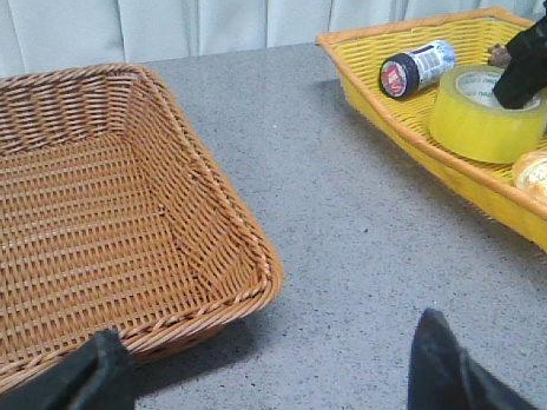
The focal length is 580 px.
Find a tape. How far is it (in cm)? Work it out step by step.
Pixel: (468, 121)
Edge pixels: (437, 93), (540, 137)
Span in the image = √((540 - 437)² + (137 - 93)²) = 112 px
Real span ≈ 10.5 cm
Distance = focal length · real span / span in the image = 580 · 10.5 / 112 = 54.4 cm
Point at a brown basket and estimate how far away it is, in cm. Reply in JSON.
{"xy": [73, 210], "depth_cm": 47.4}
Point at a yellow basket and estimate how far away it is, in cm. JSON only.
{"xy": [358, 51], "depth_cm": 64.4}
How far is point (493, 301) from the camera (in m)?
0.437
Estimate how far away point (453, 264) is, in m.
0.466
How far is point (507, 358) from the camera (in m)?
0.398
